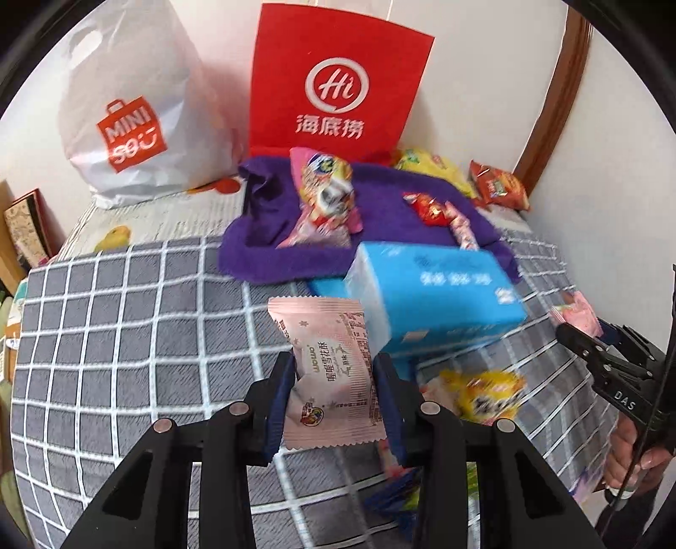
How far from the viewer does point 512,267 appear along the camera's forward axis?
11.69 inches

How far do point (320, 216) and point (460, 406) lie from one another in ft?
0.640

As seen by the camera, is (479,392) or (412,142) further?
(412,142)

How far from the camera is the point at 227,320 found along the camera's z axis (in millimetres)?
204

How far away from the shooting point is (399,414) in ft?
0.249

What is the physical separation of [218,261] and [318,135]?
0.235m

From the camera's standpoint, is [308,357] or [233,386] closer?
[308,357]

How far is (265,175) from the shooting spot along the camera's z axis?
291mm

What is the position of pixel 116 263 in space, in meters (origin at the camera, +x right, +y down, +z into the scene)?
(-0.223, -0.031, 0.198)

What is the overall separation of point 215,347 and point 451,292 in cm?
19.1

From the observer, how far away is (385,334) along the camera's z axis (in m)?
0.168

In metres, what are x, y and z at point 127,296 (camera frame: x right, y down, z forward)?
(-0.194, 0.003, 0.189)

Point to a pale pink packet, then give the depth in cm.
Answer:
(331, 376), 10.9 cm

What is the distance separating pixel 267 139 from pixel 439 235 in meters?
0.278

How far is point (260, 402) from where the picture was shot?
0.265 feet

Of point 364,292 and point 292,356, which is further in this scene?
point 364,292

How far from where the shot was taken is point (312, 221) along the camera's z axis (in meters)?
0.228

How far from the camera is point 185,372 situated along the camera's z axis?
167mm
